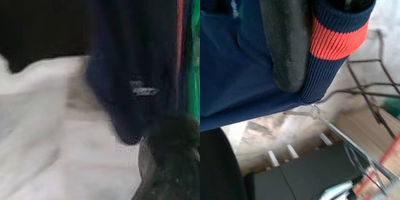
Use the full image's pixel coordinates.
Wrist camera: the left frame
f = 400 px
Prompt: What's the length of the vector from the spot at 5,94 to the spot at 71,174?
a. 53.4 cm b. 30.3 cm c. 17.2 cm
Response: b.

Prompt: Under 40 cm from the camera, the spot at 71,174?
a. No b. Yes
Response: a.

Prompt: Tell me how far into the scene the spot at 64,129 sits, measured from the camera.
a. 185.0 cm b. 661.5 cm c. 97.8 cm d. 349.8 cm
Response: c.

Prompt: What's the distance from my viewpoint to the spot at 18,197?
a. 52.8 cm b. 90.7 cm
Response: b.

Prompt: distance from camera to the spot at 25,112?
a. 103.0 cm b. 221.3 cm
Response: a.

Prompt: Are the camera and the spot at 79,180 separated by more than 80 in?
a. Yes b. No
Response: b.

